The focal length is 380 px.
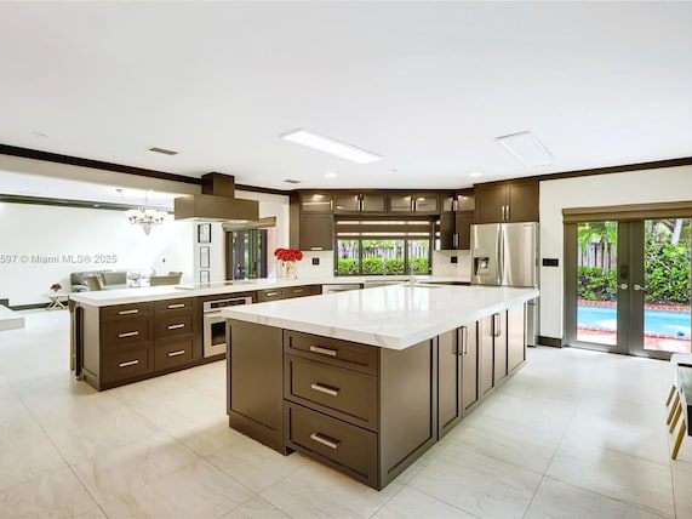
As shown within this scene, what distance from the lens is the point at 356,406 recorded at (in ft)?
6.73

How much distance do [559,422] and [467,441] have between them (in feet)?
2.77

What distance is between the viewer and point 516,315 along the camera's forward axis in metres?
3.80

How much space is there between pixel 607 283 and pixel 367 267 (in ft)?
11.6

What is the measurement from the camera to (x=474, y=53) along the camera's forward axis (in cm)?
200

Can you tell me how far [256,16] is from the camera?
5.54 ft

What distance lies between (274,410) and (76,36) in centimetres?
232

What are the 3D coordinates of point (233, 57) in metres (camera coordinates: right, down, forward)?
(-0.61, -1.09, 2.05)

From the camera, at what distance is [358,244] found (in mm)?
6655

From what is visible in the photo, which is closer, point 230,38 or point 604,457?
point 230,38

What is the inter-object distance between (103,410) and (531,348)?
16.5 feet

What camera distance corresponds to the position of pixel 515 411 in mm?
3049

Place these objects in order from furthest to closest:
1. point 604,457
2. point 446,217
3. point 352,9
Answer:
point 446,217, point 604,457, point 352,9

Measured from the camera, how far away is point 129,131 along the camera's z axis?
3296 mm

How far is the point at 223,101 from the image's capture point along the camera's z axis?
2656 millimetres

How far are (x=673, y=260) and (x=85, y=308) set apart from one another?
658 centimetres

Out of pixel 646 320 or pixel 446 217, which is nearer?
pixel 646 320

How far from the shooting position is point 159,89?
2454 mm

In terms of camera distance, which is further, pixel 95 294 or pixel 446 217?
pixel 446 217

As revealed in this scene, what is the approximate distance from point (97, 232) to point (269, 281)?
7040 mm

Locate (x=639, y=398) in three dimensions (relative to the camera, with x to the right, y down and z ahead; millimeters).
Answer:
(2614, 1236, 3327)

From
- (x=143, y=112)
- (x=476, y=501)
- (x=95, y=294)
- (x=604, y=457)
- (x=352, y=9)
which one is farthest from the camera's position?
(x=95, y=294)

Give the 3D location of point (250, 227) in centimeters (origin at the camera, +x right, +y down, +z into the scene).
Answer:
(-219, -73, 864)
